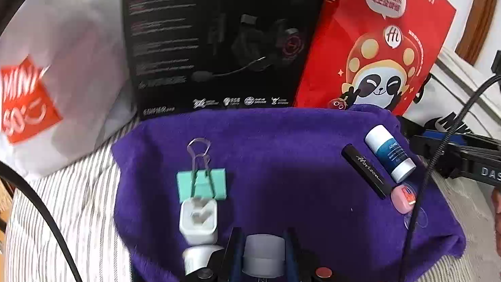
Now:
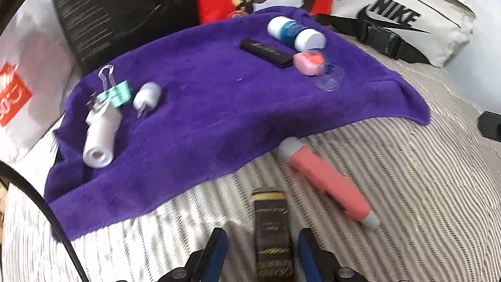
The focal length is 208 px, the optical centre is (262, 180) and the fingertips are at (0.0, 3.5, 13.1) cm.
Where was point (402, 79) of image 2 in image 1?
[463, 233]
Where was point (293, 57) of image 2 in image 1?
[393, 189]
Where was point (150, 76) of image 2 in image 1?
[240, 158]
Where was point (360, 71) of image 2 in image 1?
[434, 214]
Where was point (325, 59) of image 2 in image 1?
[415, 198]
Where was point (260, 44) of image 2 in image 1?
[364, 159]
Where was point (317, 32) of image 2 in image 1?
[415, 165]
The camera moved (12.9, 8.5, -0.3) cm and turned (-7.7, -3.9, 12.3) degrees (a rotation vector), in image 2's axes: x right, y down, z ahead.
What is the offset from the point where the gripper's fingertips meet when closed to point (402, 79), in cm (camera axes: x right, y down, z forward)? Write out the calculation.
Match in image 1: (463, 233)
Lens distortion: too large to triangulate
Depth ≈ 15.0 cm
Right of the camera ≈ 13.5 cm
Down from the camera ≈ -9.7 cm
Offset = (right, down, depth) − fingertips = (13.5, -9.7, 15.0) − (0.0, 3.5, 13.1) = (13.5, -13.2, 1.9) cm
Between the fingers? no
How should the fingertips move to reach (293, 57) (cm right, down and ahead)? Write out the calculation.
Match in image 1: (393, 189)
Lens distortion: too large to triangulate
Depth ≈ 19.9 cm
Right of the camera ≈ 3.3 cm
Down from the camera ≈ -13.6 cm
Offset = (right, down, depth) − fingertips = (3.3, -13.6, 19.9) − (0.0, 3.5, 13.1) = (3.3, -17.1, 6.8) cm
Between the fingers? no
